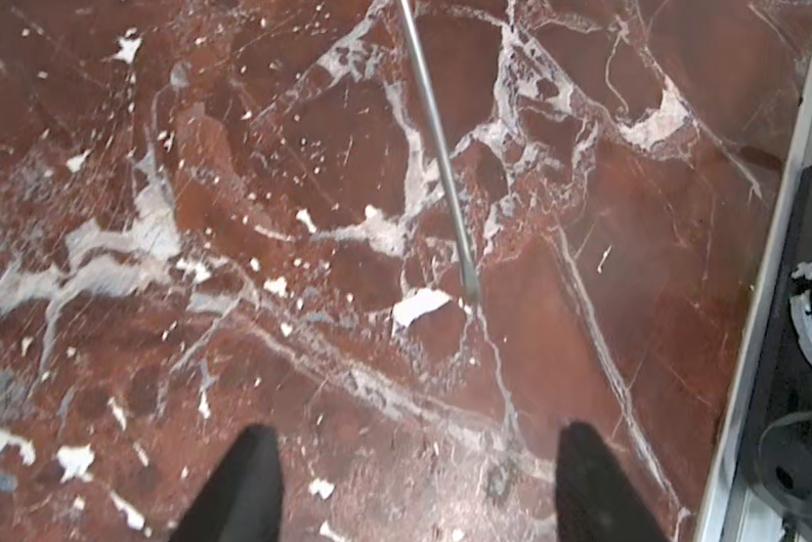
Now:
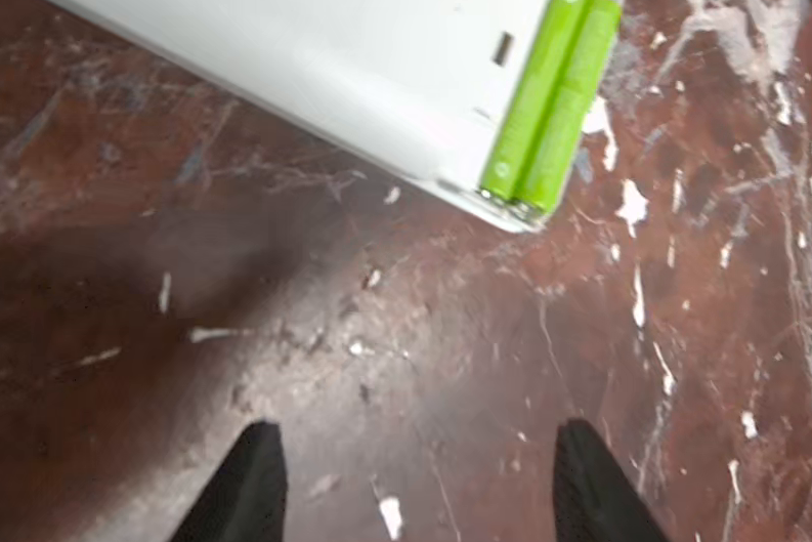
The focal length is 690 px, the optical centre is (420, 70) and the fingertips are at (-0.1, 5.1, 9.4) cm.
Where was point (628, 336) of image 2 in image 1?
out of view
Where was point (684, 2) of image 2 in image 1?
[36, 302]
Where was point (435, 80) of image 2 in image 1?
out of view
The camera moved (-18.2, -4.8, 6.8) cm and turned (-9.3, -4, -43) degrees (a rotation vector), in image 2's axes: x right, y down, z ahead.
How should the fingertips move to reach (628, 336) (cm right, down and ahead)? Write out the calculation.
Match in image 1: out of view, so can't triangulate
Depth ≈ 16.7 cm
Right of the camera ≈ 5.0 cm
Down from the camera ≈ 6.0 cm
From the fingertips = (right, down, depth) - fingertips = (5.0, 6.0, 16.7) - (-0.1, 5.1, 9.4) = (5.1, 0.9, 7.3) cm
Between the fingers? no
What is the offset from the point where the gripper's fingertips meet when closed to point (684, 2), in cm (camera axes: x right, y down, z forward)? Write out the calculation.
Match in image 1: (36, 302)
Lens distortion: small
Corrected for the turn = (36, 302) rotated by (9.3, 4, 43) degrees = (83, -102)
Shift in x = 83 - 684 = -601 px
Pixels from centre = 83 - 420 = -337 px
Depth = (focal length · move right - pixels from centre · move ahead) / shift = (690 · (-18.2) - (-337) · 6.8) / (-601) = (-12558 - (-2291.6)) / (-601) = -10266.4 / (-601) = 17.1 cm
Right of the camera = (x - centre x) · depth / focal length = (684 - 420) · 17.1 / 690 = 6.5 cm
Down from the camera = (y - centre y) · depth / focal length = (2 - 70) · 17.1 / 690 = -1.7 cm
From the fingertips = (right, down, depth) - fingertips = (6.5, -1.7, 17.1) - (-0.1, 5.1, 9.4) = (6.6, -6.8, 7.7) cm
Between the fingers? no
